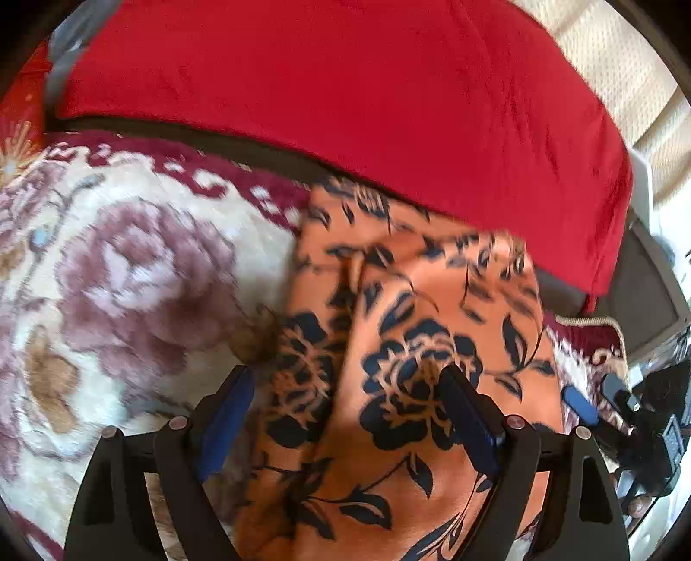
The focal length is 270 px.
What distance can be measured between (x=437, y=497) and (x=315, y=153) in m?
0.334

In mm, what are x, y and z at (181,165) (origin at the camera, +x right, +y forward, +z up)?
(-163, 207, 131)

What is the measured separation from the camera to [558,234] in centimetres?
37.8

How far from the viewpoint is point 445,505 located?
0.089 metres

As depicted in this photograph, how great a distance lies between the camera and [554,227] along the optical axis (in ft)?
1.223

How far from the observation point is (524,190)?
1.119 feet

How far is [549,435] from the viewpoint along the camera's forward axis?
0.061 m

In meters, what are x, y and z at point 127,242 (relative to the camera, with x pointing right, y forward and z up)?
(-0.156, 0.142, 0.038)

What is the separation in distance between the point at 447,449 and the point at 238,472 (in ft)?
0.378

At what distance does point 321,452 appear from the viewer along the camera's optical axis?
0.357ft

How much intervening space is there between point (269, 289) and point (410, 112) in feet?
0.956

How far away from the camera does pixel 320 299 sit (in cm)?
15.5

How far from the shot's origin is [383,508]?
0.089 meters

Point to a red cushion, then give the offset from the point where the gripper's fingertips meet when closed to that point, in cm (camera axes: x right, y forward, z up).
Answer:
(346,95), offset (0.2, 12.9, 28.2)

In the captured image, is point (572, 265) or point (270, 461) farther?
point (572, 265)

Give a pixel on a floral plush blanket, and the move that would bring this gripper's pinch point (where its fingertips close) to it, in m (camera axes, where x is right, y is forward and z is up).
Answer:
(121,276), offset (-0.149, 0.001, 0.048)

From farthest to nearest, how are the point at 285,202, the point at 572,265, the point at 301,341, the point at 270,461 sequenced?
1. the point at 572,265
2. the point at 285,202
3. the point at 301,341
4. the point at 270,461

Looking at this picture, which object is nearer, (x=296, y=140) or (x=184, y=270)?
(x=184, y=270)
